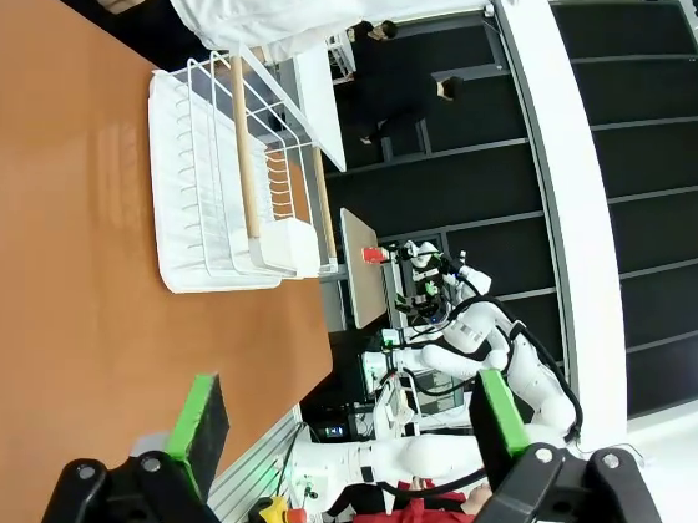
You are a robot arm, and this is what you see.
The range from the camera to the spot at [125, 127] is forty-nine centimetres.
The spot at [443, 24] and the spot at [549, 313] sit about three hundred forty-four centimetres from each other.
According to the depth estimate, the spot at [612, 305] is four hundred fourteen centimetres from the camera.
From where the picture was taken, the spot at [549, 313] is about four hundred fifty-four centimetres away.
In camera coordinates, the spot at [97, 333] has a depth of forty centimetres.
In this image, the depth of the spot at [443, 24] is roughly four hundred sixty-two centimetres.
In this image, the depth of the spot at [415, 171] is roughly four hundred eighty-nine centimetres.
